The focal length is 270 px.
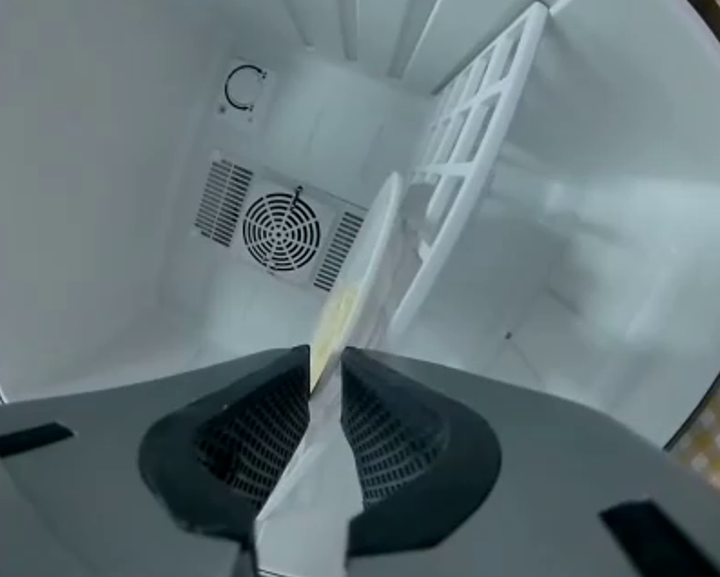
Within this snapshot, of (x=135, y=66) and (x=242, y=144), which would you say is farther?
(x=242, y=144)

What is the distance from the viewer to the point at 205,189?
245 mm

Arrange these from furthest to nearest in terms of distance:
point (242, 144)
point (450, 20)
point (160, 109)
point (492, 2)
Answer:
point (242, 144), point (160, 109), point (450, 20), point (492, 2)

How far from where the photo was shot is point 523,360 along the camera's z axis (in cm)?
24.4

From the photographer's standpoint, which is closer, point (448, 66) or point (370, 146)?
point (448, 66)

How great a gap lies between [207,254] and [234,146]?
0.12 m

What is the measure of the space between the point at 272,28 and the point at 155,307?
344mm

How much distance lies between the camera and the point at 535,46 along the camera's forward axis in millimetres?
64

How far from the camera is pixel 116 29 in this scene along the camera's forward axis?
81 mm

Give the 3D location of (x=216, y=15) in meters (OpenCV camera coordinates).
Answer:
(-0.119, -0.225, 0.137)

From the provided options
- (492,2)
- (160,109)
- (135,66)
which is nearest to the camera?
(492,2)

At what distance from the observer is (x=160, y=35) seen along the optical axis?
112 millimetres

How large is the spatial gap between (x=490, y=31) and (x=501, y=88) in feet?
0.16

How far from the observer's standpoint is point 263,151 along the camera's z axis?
0.752 feet

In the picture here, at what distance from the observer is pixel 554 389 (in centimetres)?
20.2

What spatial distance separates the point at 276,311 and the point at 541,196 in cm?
30.7

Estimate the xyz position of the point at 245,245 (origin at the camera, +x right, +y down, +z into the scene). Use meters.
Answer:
(-0.119, -0.041, 0.268)

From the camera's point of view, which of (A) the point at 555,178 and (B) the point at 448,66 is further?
(A) the point at 555,178

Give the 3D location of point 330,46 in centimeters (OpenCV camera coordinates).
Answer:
(-1.9, -19.2, 16.3)

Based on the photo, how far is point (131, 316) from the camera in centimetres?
26.1

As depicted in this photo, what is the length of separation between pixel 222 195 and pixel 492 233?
28.1 cm

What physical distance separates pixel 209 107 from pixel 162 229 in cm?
14.5

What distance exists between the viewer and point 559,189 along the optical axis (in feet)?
0.77
